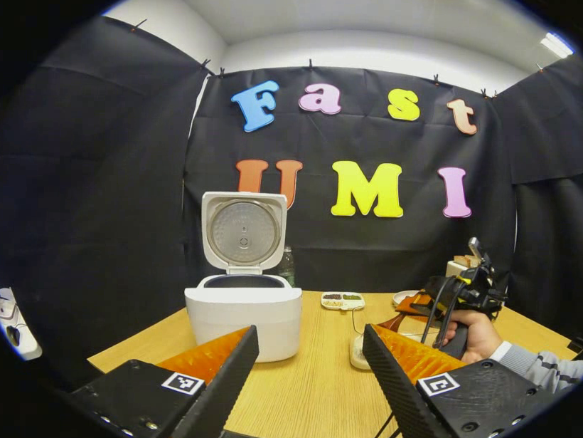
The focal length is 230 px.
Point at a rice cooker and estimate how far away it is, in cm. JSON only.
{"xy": [243, 319], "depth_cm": 34.2}
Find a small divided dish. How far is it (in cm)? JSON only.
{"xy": [343, 300], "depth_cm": 76.2}
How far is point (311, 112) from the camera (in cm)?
98.6
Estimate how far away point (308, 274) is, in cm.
100.9
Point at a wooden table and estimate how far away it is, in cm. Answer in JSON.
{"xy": [307, 397], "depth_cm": 27.3}
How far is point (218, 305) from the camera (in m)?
0.329
